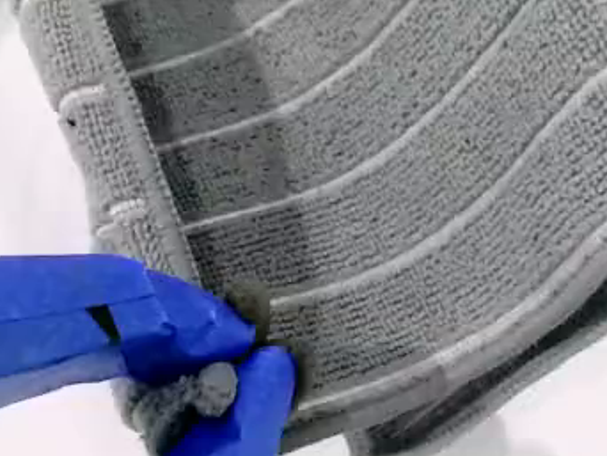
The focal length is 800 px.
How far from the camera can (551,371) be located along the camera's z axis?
0.159m

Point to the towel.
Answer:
(394,109)

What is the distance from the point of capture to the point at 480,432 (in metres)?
0.169

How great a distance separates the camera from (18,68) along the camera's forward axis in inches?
11.29

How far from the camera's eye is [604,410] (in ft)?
0.498

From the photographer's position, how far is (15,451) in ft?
0.909

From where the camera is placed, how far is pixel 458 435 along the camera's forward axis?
0.172 metres

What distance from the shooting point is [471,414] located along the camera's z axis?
0.556 ft
